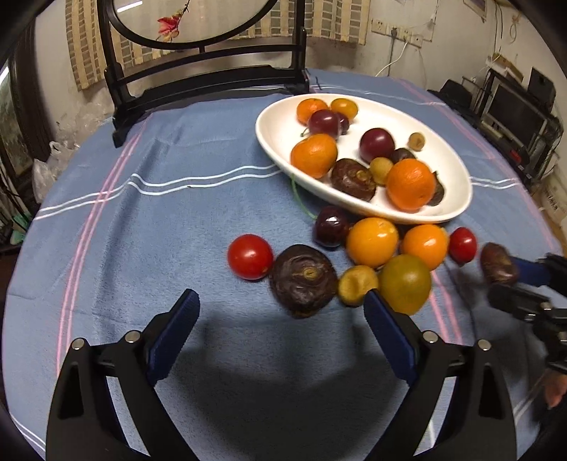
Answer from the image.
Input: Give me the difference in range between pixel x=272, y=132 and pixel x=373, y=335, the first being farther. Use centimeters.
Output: 10.1 cm
